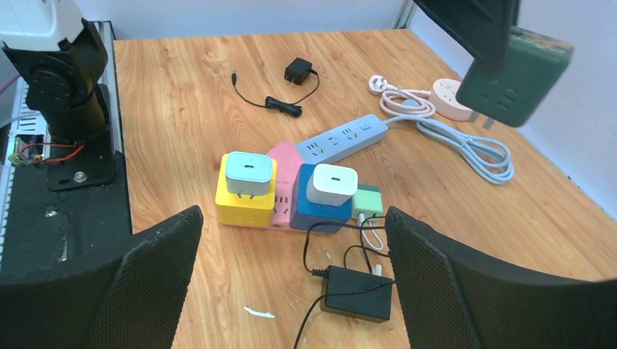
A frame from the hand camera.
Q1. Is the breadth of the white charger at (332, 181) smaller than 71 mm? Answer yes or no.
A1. Yes

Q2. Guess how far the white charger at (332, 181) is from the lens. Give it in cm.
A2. About 29.4 cm

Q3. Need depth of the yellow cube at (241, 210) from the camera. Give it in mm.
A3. About 318 mm

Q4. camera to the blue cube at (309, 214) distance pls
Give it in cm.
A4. About 32.2 cm

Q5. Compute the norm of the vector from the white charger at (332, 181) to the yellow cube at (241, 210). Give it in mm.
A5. About 99 mm

